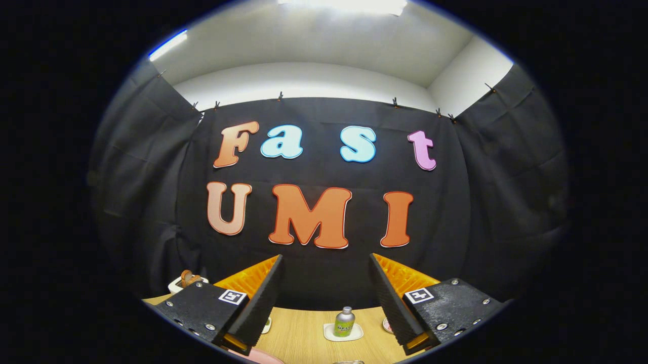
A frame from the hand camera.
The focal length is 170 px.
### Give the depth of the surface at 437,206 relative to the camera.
0.719 m.

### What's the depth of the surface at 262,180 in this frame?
0.735 m.

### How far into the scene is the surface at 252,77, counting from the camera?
1.153 m.

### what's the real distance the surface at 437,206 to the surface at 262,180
0.886 m.

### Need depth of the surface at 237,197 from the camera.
0.718 m.

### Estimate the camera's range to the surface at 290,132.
0.780 m.

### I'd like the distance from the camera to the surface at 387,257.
0.680 m.

